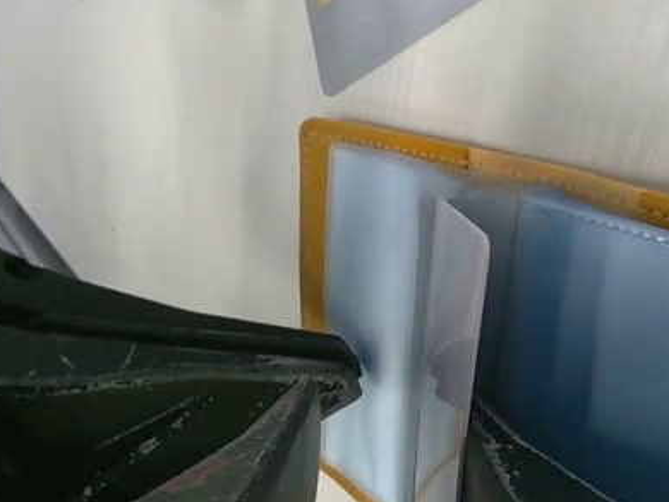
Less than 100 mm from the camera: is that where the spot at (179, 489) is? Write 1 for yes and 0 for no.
1

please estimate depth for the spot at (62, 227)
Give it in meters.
0.43 m

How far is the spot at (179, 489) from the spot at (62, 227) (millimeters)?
380 mm

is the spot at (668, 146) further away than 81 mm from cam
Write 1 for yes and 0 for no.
1

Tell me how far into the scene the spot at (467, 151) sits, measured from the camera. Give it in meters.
0.14 m

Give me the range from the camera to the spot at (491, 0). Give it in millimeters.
135 mm

